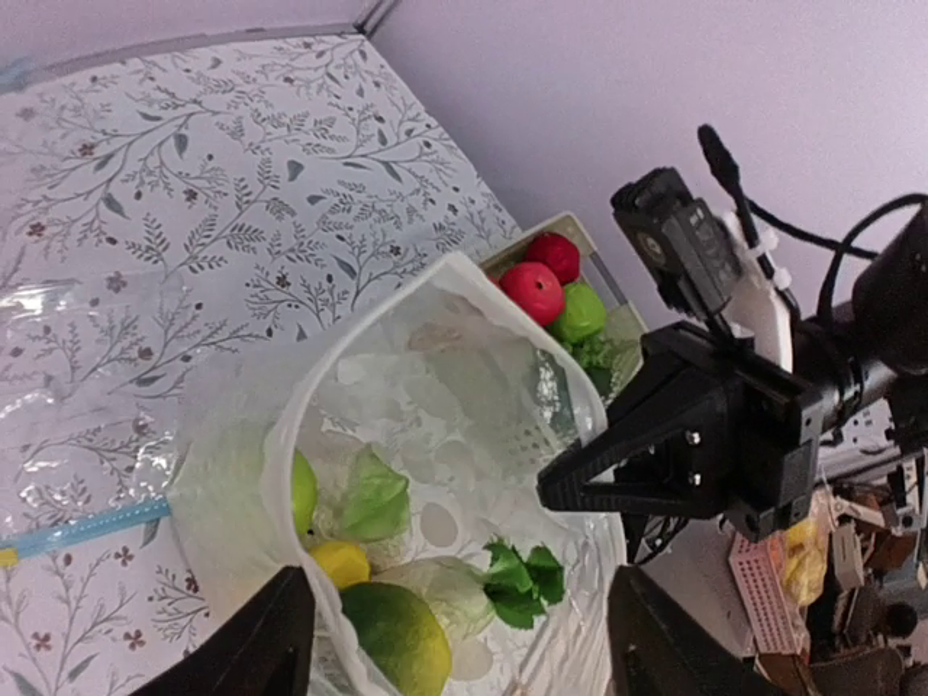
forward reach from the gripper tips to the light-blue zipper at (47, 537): 3.1 inches
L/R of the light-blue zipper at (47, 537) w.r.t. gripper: left
